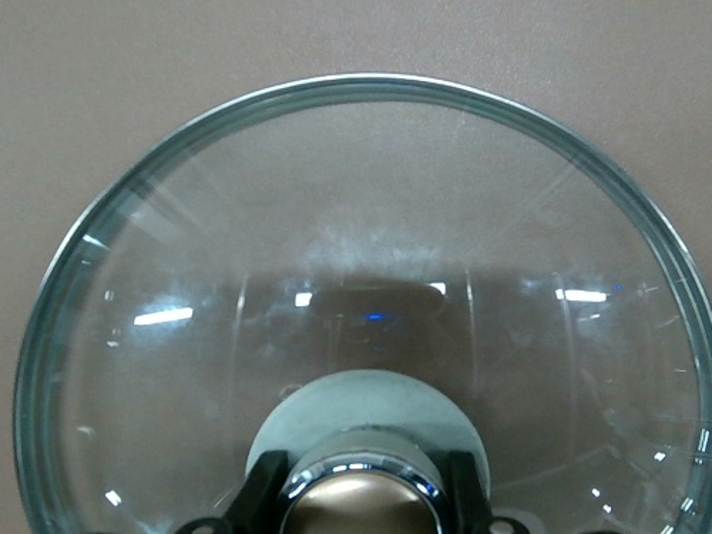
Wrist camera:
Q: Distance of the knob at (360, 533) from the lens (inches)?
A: 5.1in
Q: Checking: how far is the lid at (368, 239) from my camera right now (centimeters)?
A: 18.6cm
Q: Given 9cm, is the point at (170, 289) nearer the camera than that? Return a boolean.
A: false
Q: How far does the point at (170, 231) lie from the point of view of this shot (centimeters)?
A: 19.2cm
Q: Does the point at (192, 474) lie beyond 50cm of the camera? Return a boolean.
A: false
